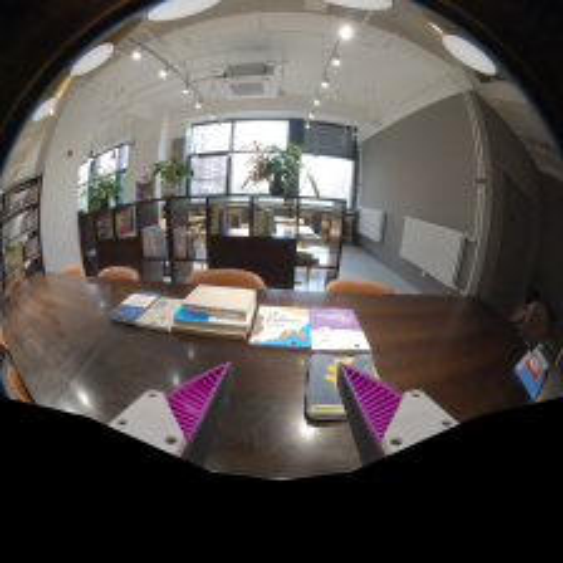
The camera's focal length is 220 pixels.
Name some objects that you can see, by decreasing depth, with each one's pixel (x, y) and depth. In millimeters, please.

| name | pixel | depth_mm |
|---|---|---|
| white radiator | [370, 222] | 4703 |
| white radiator | [436, 250] | 2385 |
| green potted plant | [172, 172] | 1735 |
| green potted plant | [277, 167] | 1612 |
| orange chair | [217, 277] | 1102 |
| orange chair | [114, 272] | 1094 |
| orange chair | [340, 285] | 1091 |
| blue and white book | [287, 327] | 712 |
| purple and white book | [333, 330] | 706 |
| blue and white book | [129, 310] | 705 |
| blue and white book | [209, 322] | 658 |
| grey book | [322, 400] | 413 |

